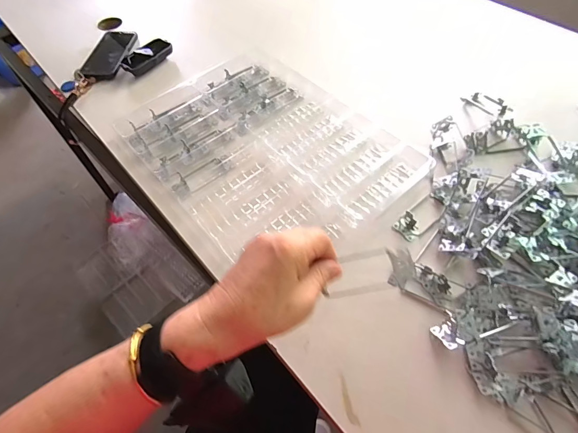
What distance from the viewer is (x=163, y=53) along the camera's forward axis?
672 millimetres

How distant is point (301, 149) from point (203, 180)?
0.17m

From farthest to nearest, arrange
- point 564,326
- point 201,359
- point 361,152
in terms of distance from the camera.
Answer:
point 361,152 > point 564,326 > point 201,359

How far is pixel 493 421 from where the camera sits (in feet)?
1.19

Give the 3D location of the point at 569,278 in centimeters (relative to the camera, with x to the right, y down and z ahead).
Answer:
(33.0, 7.3, 42.1)

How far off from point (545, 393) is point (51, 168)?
1.75 meters

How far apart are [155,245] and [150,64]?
703 mm

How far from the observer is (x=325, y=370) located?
1.268 ft

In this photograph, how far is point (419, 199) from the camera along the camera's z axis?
0.51m

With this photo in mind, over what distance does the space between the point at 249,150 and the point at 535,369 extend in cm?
46.4

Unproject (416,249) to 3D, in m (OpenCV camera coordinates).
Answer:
(0.172, 0.044, 0.466)

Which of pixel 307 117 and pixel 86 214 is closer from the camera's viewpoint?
pixel 307 117

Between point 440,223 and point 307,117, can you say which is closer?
point 440,223

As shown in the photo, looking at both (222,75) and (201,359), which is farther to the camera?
(222,75)

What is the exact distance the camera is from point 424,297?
0.43 meters

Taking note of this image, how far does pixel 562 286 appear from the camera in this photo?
0.41 metres

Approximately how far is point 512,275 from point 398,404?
0.23 m

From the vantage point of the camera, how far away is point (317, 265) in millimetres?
306

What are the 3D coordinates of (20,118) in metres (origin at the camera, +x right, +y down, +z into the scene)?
(-1.422, -0.518, 1.649)

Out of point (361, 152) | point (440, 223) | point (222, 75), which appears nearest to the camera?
point (440, 223)

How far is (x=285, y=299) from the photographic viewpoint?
25.8cm

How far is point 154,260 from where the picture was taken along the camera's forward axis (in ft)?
3.85

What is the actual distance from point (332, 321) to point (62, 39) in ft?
3.54
